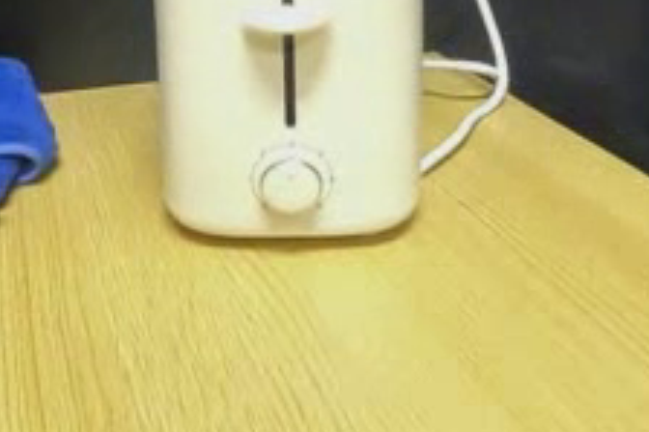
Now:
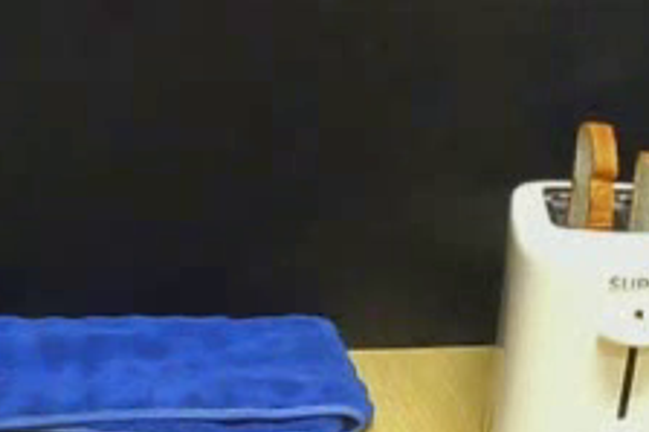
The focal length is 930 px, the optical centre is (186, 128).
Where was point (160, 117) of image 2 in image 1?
out of view
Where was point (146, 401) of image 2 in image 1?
out of view
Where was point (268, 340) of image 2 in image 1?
out of view
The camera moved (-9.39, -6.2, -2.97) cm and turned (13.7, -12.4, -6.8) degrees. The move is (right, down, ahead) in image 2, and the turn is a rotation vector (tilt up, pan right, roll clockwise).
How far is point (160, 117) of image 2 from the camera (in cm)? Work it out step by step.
In image 1: out of view, so can't triangulate
Estimated depth ≈ 68.0 cm
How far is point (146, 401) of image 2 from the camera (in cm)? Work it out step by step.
In image 1: out of view, so can't triangulate
Estimated depth ≈ 57.5 cm
